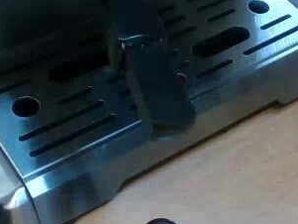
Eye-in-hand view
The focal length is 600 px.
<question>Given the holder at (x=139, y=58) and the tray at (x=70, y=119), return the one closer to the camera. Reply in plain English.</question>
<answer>Pretty sure it's the holder.</answer>
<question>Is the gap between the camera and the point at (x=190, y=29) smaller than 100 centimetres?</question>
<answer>yes</answer>
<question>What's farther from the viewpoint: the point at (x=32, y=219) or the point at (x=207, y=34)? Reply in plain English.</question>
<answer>The point at (x=207, y=34) is further away.</answer>
